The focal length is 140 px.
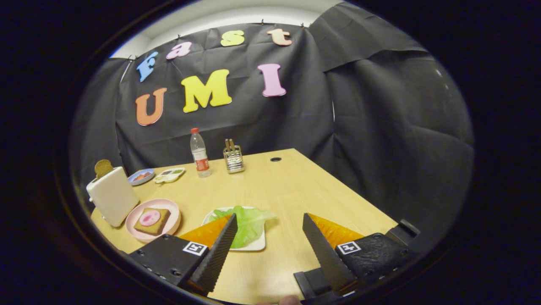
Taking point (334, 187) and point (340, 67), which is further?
point (340, 67)

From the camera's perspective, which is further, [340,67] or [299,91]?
[299,91]

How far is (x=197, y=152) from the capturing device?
505 millimetres

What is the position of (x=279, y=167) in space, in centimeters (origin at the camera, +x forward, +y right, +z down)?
(56.0, 2.1, 6.0)

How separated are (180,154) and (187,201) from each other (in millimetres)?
624

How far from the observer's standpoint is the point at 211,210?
310 millimetres

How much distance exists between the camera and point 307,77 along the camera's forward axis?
0.821 metres

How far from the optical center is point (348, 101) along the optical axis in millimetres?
690

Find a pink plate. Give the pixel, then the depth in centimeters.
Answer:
[171,209], 28.1 centimeters

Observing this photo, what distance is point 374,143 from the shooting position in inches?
22.78

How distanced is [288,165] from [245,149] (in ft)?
1.490

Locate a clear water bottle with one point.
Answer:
[199,153]

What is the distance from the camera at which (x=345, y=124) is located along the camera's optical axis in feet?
2.553

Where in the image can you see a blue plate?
(140, 176)

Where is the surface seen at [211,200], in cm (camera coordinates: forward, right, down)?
(36.4, -19.4, 15.9)

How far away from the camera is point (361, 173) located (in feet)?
2.302

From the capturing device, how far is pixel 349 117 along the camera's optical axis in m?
0.728

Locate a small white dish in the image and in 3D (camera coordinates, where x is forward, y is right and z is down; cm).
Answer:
(169,174), at (53.9, -53.9, 11.8)

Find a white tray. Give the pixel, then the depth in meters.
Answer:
[256,245], 0.187 meters

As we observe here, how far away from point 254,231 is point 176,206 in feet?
0.817

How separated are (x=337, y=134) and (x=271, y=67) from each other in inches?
28.25

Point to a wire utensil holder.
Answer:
(233, 158)

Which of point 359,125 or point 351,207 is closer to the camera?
point 351,207
